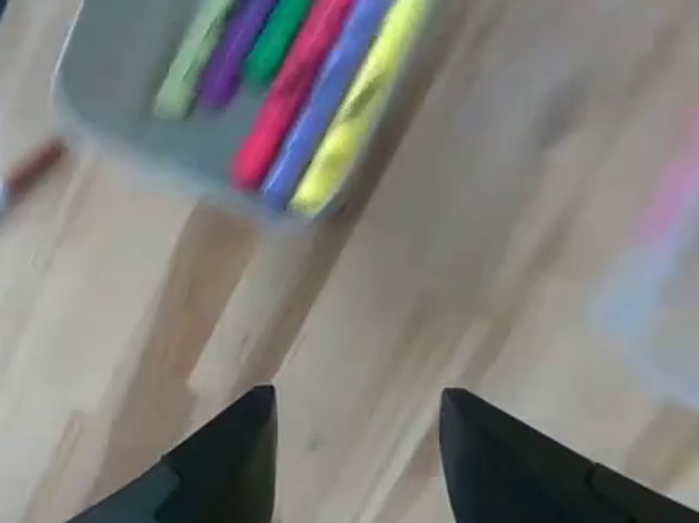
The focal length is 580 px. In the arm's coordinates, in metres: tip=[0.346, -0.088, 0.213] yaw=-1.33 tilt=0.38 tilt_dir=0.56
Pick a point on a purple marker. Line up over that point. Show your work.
Purple marker: at (230, 56)
Where the gripper would land: (384, 360)
Offset right in the image ≈ -0.079 m
Offset up in the image ≈ 0.161 m
Image right, in the arm's axes = (cos(yaw), sin(yaw)) = (cos(-1.33), sin(-1.33)) = (0.238, -0.971)
Image up, in the arm's axes = (-sin(yaw), cos(yaw)) = (0.971, 0.238)
Move = offset right × image right + offset up × image up = -0.079 × (0.238, -0.971) + 0.161 × (0.971, 0.238) = (0.138, 0.115) m
Goal = tip + move = (0.346, -0.088) + (0.138, 0.115) = (0.484, 0.027) m
Length of the move = √(0.138² + 0.115²) = 0.180 m
Already lined up (within 0.02 m)? 0.180 ≥ 0.02, so no
